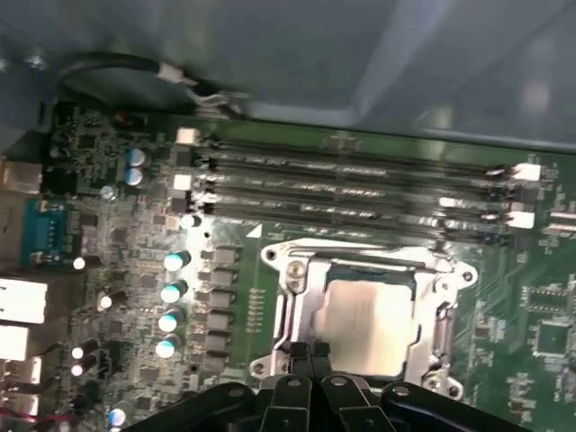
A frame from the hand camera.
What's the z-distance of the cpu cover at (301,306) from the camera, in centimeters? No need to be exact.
The camera is 17 centimeters from the cpu cover at (301,306).

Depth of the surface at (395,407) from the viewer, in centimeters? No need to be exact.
That's 10 centimeters.

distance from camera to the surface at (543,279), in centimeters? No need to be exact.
17 centimeters or so.

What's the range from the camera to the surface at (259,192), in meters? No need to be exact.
Roughly 0.17 meters.

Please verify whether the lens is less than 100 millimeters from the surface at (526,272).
No

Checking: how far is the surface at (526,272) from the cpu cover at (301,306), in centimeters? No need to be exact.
They're about 11 centimeters apart.

